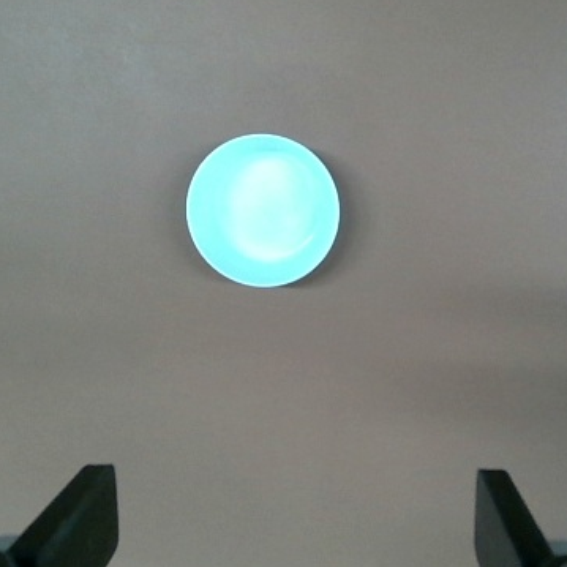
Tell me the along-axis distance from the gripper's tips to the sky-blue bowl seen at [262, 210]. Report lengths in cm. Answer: 36.0
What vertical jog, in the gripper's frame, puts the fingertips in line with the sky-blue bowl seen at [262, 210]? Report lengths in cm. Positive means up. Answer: 6.0
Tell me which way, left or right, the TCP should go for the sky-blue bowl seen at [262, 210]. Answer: left
